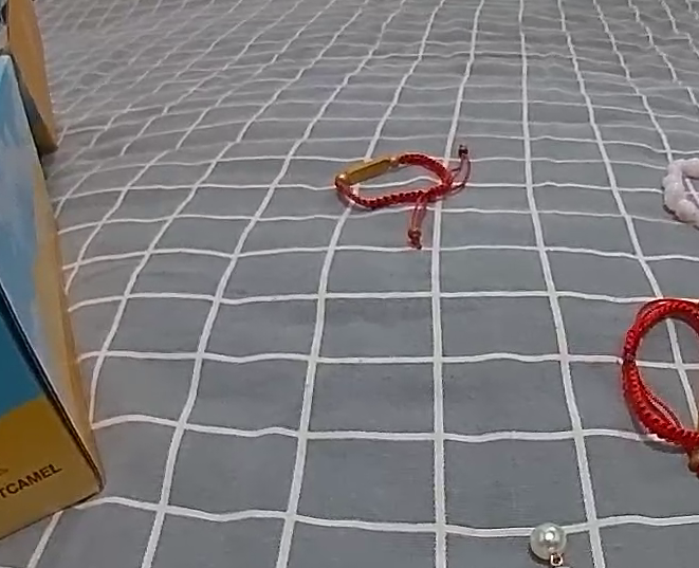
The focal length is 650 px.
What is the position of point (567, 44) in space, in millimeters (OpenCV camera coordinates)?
(212, -259, 624)

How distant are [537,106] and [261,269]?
0.902 ft

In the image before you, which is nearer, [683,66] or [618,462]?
[618,462]

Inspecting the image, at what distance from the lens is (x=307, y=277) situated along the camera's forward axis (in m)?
0.30

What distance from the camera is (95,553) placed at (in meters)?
0.20

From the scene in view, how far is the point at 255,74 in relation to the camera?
1.979 ft

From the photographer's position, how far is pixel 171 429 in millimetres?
241

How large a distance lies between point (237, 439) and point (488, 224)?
0.17 m

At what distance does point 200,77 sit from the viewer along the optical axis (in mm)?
626

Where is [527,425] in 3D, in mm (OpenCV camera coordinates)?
(63, 50, 221)

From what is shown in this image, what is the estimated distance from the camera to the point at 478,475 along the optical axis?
0.21m

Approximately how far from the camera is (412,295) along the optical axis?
0.28m

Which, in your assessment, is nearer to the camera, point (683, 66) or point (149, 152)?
point (149, 152)

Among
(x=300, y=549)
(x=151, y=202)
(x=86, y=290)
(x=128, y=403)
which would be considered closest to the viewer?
(x=300, y=549)

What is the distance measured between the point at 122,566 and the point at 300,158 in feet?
0.94

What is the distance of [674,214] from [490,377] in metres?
0.17

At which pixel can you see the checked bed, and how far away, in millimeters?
(376, 381), 248 millimeters

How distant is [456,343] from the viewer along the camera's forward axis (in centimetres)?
25.8
